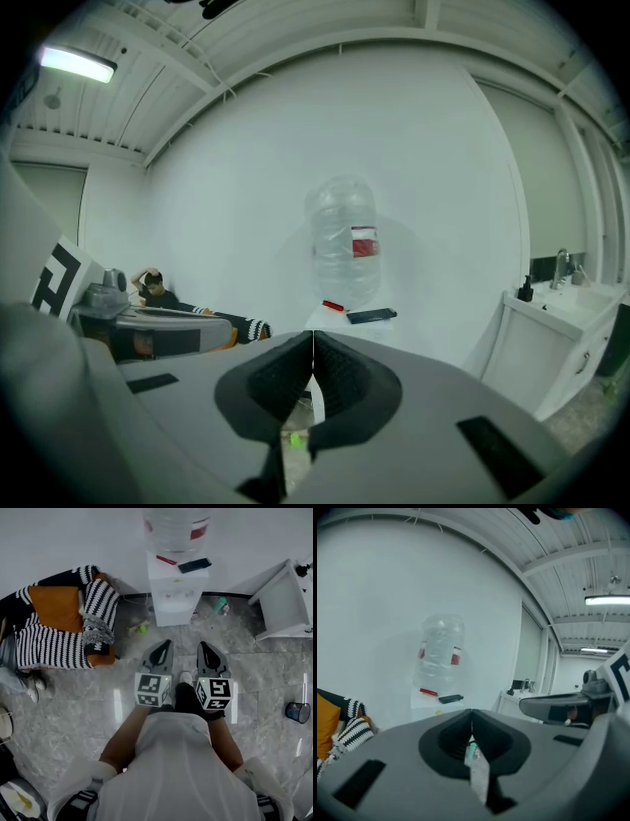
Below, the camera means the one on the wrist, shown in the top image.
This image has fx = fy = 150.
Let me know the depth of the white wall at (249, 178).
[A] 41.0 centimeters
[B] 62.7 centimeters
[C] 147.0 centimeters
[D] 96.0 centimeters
D
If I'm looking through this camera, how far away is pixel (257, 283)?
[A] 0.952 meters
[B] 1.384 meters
A
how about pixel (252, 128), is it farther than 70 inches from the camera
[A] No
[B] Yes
A
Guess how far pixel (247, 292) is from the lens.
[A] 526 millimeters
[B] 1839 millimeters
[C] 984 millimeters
C
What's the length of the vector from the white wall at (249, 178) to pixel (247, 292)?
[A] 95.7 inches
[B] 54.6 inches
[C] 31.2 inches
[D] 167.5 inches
C
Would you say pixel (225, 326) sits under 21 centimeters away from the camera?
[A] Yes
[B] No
A
